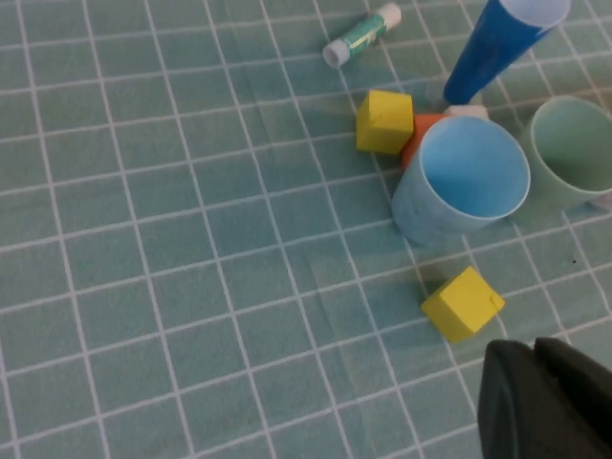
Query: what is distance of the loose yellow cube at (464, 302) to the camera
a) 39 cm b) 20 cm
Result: a
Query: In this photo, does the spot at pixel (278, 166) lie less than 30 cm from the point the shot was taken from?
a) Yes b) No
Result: b
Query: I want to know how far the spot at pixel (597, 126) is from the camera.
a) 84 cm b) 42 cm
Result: b
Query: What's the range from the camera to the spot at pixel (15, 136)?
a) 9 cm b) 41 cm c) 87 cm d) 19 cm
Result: b
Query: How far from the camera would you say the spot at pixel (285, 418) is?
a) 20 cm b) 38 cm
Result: b
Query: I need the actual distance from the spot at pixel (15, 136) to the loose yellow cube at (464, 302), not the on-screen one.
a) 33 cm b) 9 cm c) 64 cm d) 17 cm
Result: a
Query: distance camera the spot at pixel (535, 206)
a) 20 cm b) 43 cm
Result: b
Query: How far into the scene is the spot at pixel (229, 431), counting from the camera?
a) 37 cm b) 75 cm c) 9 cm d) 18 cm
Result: a
